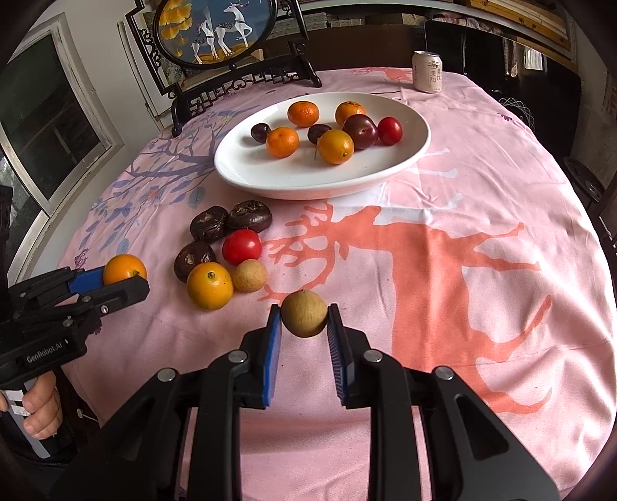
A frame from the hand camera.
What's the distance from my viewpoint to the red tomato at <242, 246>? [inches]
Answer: Estimated at 7.0 inches.
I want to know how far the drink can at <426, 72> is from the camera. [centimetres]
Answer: Maybe 32.4 centimetres.
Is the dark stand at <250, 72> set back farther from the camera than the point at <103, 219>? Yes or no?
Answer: Yes.
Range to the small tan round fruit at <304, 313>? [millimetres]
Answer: 107 millimetres.
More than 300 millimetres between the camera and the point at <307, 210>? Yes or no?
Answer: No.
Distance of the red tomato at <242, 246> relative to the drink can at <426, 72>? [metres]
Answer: It's about 0.478 metres.
